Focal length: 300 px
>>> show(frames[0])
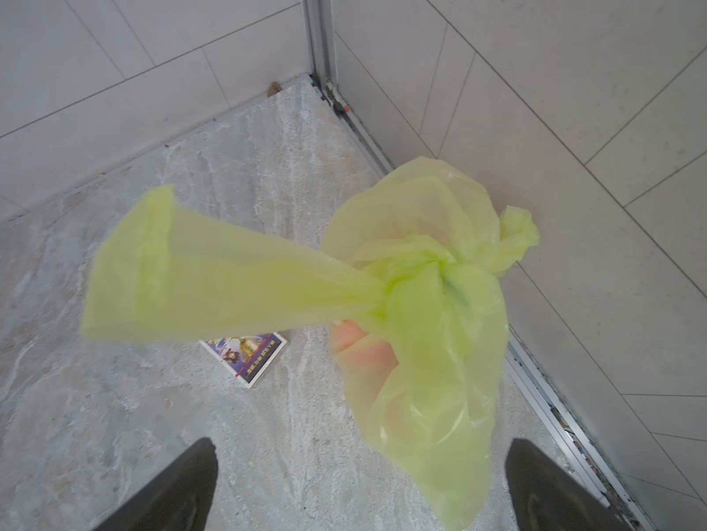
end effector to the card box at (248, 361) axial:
19.0cm.
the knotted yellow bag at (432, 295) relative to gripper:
3.2cm to the right; 2.0cm up; 5.9cm forward.
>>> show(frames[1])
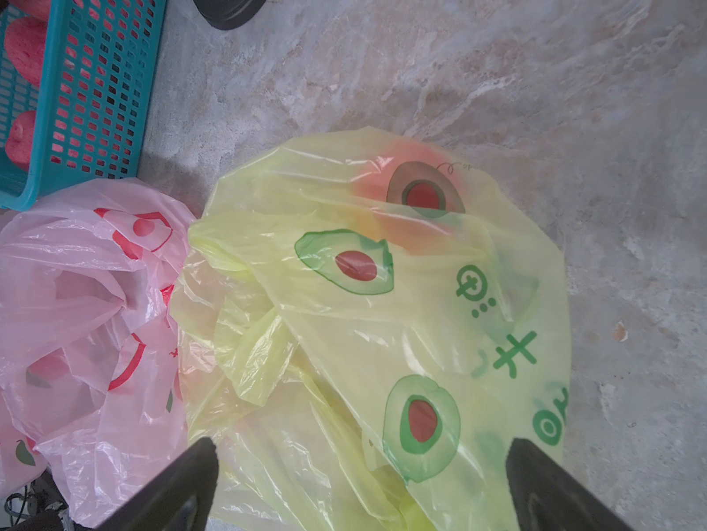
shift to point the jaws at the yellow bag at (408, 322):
2.0cm to the right; 1.2cm up.
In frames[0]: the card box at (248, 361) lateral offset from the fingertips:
12.5cm to the left.
